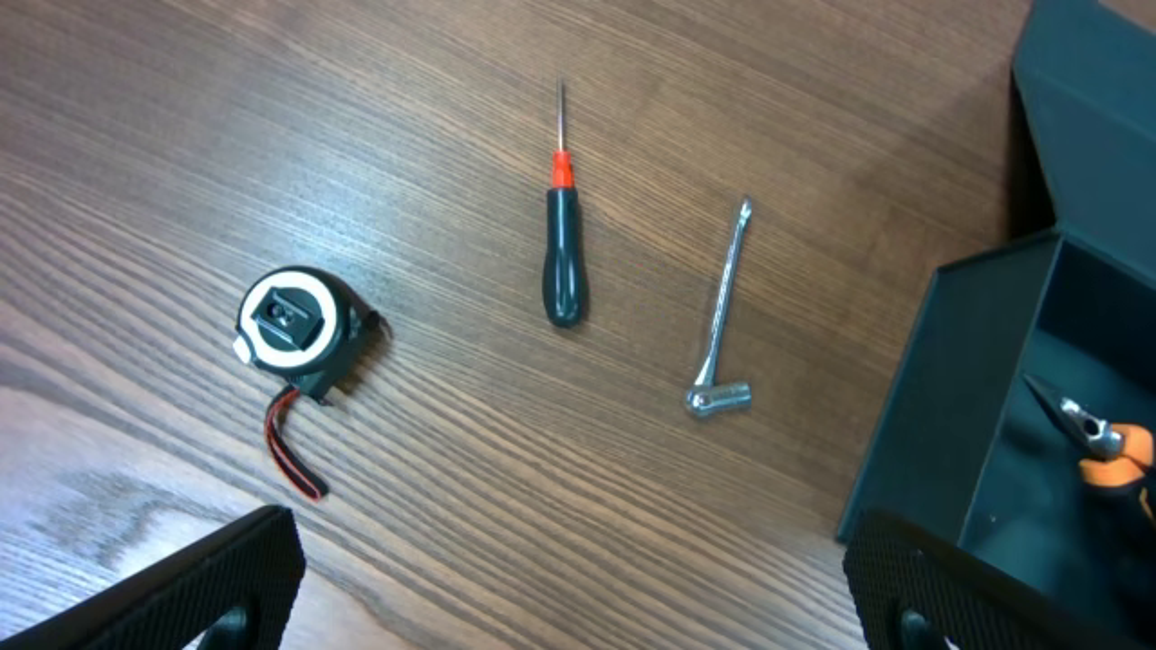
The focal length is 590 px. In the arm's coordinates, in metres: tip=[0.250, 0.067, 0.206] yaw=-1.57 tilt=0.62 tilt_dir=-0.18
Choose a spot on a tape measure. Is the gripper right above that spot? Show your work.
Tape measure: at (298, 334)
Spot straight below the gripper: (522, 452)
Gap right in the image ~ -0.105 m
Gap up in the image ~ 0.054 m
Image right, in the arm's axes = (cos(yaw), sin(yaw)) = (cos(-1.57), sin(-1.57)) = (0.001, -1.000)
Image up, in the arm's axes = (-sin(yaw), cos(yaw)) = (1.000, 0.001)
Move = gap right * image right + gap up * image up = -0.105 * (0.001, -1.000) + 0.054 * (1.000, 0.001) = (0.054, 0.105) m
Target = tip + move = (0.250, 0.067) + (0.054, 0.105) = (0.304, 0.172) m
Length of the move = sqrt(0.054**2 + 0.105**2) = 0.118 m
Lined up (within 0.02 m)? 0.118 >= 0.02, so no
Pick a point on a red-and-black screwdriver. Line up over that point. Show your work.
Red-and-black screwdriver: at (564, 235)
Spot straight below the gripper: (522, 452)
Gap right in the image ~ 0.019 m
Gap up in the image ~ 0.115 m
Image right, in the arm's axes = (cos(yaw), sin(yaw)) = (cos(-1.57), sin(-1.57)) = (0.001, -1.000)
Image up, in the arm's axes = (-sin(yaw), cos(yaw)) = (1.000, 0.001)
Move = gap right * image right + gap up * image up = 0.019 * (0.001, -1.000) + 0.115 * (1.000, 0.001) = (0.115, -0.019) m
Target = tip + move = (0.250, 0.067) + (0.115, -0.019) = (0.365, 0.048) m
Length of the move = sqrt(0.115**2 + (-0.019)**2) = 0.117 m
Already lined up (within 0.02 m)? 0.117 >= 0.02, so no
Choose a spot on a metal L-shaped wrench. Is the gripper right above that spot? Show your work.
Metal L-shaped wrench: at (723, 316)
Spot straight below the gripper: (522, 452)
Gap right in the image ~ 0.112 m
Gap up in the image ~ 0.076 m
Image right, in the arm's axes = (cos(yaw), sin(yaw)) = (cos(-1.57), sin(-1.57)) = (0.001, -1.000)
Image up, in the arm's axes = (-sin(yaw), cos(yaw)) = (1.000, 0.001)
Move = gap right * image right + gap up * image up = 0.112 * (0.001, -1.000) + 0.076 * (1.000, 0.001) = (0.076, -0.112) m
Target = tip + move = (0.250, 0.067) + (0.076, -0.112) = (0.326, -0.045) m
Length of the move = sqrt(0.076**2 + (-0.112)**2) = 0.135 m
Lined up (within 0.02 m)? 0.135 >= 0.02, so no
